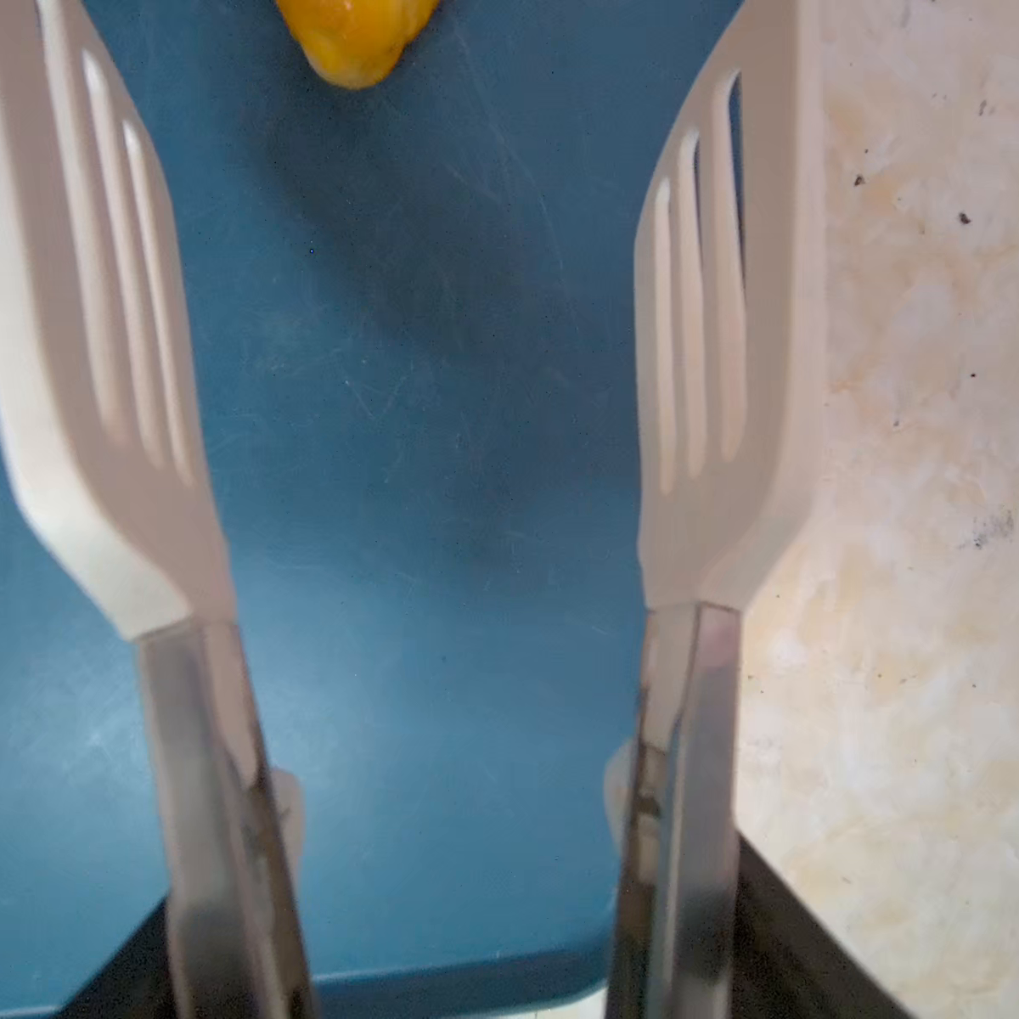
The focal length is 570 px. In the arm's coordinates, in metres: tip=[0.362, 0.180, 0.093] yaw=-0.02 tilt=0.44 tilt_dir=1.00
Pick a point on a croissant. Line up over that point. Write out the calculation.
Croissant: at (346, 35)
Spot straight below the gripper: (398, 658)
Offset right in the image: about -0.014 m
Offset up in the image: about 0.138 m
Image right, in the arm's axes = (cos(yaw), sin(yaw)) = (cos(-0.02), sin(-0.02)) = (1.000, -0.020)
Image up, in the arm's axes = (-sin(yaw), cos(yaw)) = (0.020, 1.000)
Move = offset right * image right + offset up * image up = -0.014 * (1.000, -0.020) + 0.138 * (0.020, 1.000) = (-0.011, 0.138) m
New position = tip + move = (0.362, 0.180) + (-0.011, 0.138) = (0.351, 0.318) m
Length of the move = sqrt((-0.011)^2 + 0.138^2) = 0.138 m
Already lined up (within 0.02 m)? 0.138 >= 0.02, so no
